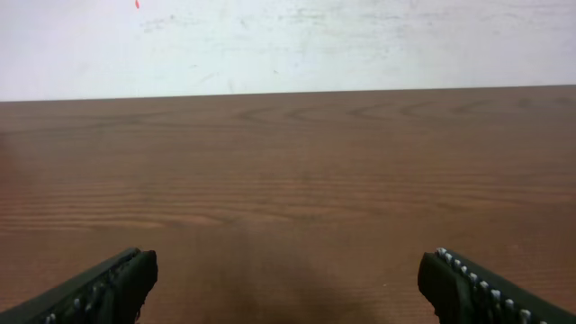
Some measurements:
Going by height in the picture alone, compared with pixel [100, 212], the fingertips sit lower.
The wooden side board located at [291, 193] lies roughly 0.25 metres from the fingertips.
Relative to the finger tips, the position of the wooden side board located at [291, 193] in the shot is higher.
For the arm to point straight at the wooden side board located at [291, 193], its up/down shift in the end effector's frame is 0.12 metres down.
